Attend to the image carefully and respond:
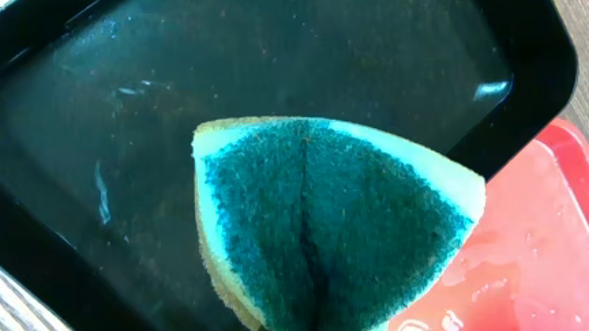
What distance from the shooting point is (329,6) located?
23.0 cm

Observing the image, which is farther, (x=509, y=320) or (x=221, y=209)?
(x=509, y=320)

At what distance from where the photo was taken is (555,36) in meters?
0.23

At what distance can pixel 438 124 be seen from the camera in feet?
0.84

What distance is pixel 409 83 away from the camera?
24.8cm

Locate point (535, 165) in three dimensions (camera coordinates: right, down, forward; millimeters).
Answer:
(157, 0, 281)

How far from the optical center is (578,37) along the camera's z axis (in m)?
0.28

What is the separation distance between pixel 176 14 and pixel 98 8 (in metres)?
0.03

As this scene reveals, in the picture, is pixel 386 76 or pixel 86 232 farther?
pixel 386 76

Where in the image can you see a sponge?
(327, 221)

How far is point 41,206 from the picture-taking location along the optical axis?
20.3cm

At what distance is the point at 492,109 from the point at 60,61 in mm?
233

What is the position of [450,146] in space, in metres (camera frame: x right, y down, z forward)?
(0.093, -0.011, 0.260)

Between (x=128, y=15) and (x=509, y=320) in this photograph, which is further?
(x=509, y=320)

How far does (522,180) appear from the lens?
280 millimetres

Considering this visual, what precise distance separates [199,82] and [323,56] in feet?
0.21

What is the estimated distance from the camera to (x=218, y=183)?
0.08m

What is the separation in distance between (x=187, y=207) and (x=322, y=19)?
11.8 cm
